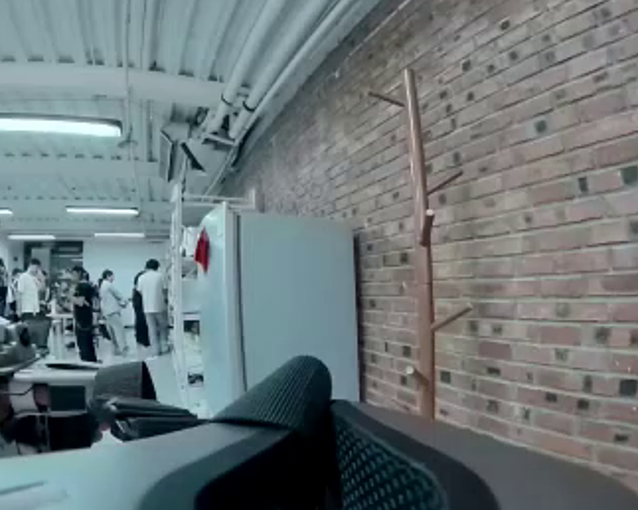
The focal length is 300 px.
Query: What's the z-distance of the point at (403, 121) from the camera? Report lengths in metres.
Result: 1.047 metres.
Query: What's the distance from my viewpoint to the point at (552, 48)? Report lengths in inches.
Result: 21.8 inches.
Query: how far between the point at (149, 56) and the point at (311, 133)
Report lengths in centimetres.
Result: 143.7 centimetres.
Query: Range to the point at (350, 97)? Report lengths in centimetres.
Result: 134.7 centimetres.
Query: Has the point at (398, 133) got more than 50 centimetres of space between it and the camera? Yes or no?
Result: Yes.
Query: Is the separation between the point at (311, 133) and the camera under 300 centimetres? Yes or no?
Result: Yes.
